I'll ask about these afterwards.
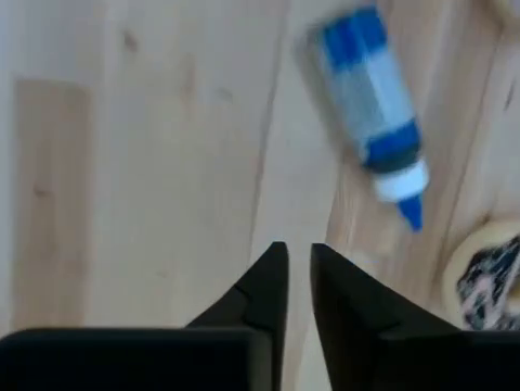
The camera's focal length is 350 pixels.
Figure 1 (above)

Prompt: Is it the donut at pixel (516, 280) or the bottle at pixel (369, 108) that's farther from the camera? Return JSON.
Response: {"answer": "donut"}

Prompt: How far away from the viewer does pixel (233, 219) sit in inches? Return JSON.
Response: {"answer_in": 8}

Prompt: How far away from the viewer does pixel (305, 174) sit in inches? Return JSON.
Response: {"answer_in": 8}

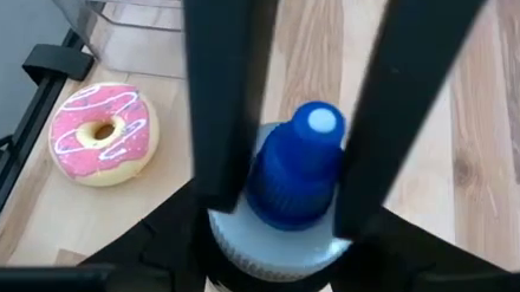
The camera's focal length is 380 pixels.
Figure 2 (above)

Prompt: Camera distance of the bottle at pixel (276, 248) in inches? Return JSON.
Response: {"answer_in": 3}

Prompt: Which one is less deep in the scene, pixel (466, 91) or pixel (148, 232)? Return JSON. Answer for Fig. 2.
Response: {"answer": "pixel (148, 232)"}

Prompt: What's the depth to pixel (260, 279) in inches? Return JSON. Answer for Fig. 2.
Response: {"answer_in": 3}

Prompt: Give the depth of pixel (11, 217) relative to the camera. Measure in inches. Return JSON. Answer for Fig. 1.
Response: {"answer_in": 8}

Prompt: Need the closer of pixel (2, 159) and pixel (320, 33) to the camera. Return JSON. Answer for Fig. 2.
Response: {"answer": "pixel (2, 159)"}

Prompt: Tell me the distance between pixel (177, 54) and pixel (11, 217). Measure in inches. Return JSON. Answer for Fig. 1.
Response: {"answer_in": 5}

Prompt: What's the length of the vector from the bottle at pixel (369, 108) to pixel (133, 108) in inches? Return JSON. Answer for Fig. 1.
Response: {"answer_in": 5}

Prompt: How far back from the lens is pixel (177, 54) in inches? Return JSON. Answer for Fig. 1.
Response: {"answer_in": 7}

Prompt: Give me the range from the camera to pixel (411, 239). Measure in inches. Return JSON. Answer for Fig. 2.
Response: {"answer_in": 3}

